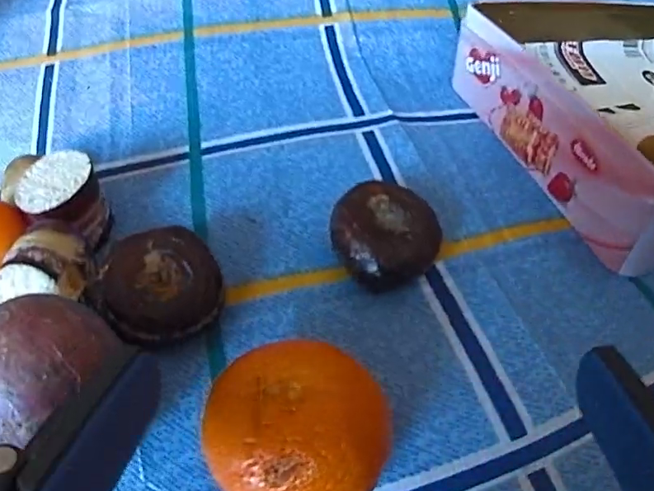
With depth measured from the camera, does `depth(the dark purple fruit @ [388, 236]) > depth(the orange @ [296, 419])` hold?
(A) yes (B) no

(A) yes

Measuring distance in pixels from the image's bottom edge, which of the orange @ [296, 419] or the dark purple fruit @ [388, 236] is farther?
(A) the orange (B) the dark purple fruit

(B) the dark purple fruit

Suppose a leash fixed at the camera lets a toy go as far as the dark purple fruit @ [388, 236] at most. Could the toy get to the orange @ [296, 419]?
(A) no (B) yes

(B) yes

